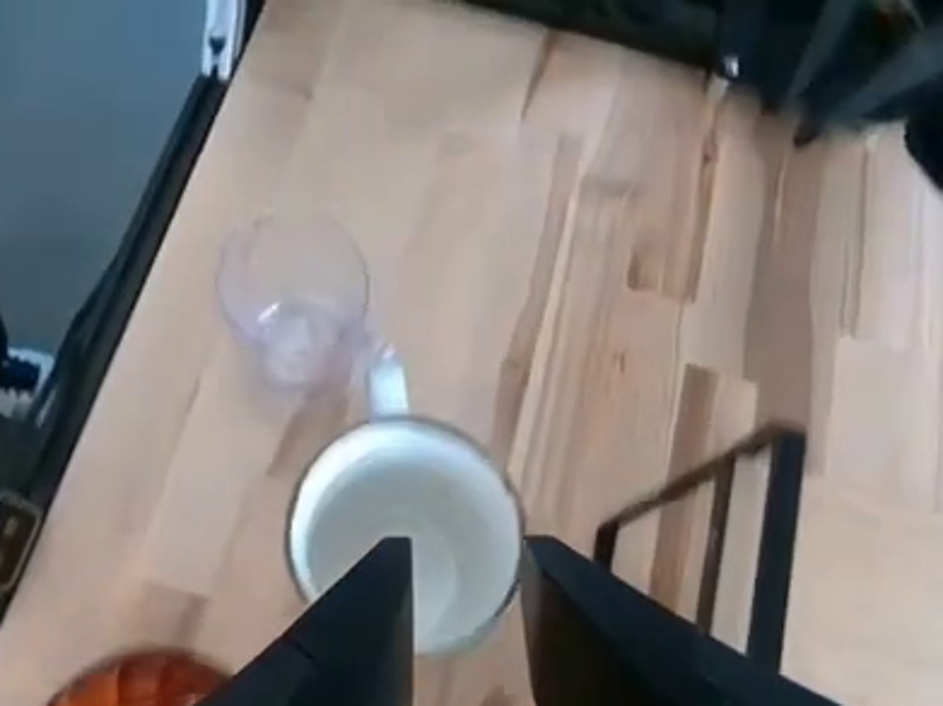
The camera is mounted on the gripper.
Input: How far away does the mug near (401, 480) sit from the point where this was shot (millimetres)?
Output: Its depth is about 318 mm.
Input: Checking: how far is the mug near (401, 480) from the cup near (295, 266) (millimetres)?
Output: Estimated: 198 mm.
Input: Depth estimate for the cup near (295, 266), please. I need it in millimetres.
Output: The depth is 464 mm.
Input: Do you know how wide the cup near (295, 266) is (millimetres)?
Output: Around 84 mm, I'd say.
